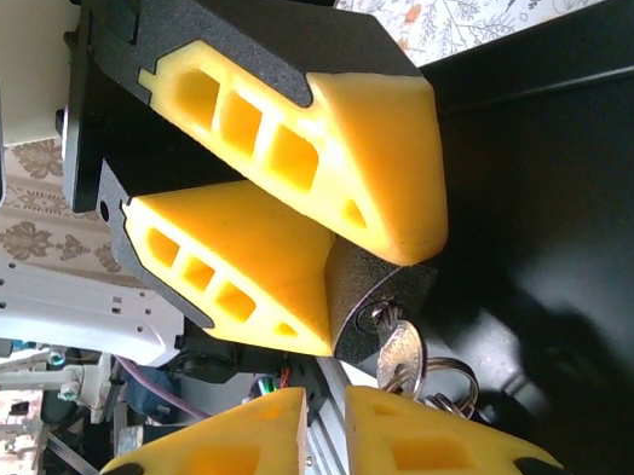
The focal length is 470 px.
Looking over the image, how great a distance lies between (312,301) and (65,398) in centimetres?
145.9

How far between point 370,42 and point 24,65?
8.4 cm

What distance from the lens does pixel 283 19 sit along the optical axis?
9.2 cm

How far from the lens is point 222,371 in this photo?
0.48 meters

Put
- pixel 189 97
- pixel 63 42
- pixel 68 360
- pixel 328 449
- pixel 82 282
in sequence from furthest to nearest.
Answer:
pixel 68 360
pixel 328 449
pixel 82 282
pixel 63 42
pixel 189 97

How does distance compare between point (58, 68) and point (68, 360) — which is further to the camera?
point (68, 360)

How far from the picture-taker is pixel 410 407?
0.261 ft

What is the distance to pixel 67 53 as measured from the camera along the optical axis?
4.70 inches

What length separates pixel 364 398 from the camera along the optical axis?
0.274ft

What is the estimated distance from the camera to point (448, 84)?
0.11 m

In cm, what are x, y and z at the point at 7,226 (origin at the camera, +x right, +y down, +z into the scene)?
(-44.6, -1.6, 67.8)

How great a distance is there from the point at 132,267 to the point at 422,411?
0.09 meters

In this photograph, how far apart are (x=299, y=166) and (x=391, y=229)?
22 mm

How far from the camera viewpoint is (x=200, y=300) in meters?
0.12

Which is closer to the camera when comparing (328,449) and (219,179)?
(219,179)

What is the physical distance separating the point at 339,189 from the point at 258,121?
0.88 inches

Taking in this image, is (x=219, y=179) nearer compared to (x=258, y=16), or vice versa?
(x=258, y=16)

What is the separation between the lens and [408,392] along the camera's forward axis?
0.298 ft

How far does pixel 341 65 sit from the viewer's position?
86 millimetres

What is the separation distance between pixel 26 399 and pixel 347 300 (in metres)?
4.40

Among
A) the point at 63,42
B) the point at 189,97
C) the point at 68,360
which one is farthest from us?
the point at 68,360

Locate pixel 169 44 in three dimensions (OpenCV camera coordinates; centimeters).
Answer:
(-2.8, -3.7, 8.8)

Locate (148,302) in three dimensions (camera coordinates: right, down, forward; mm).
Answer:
(-158, 61, 444)
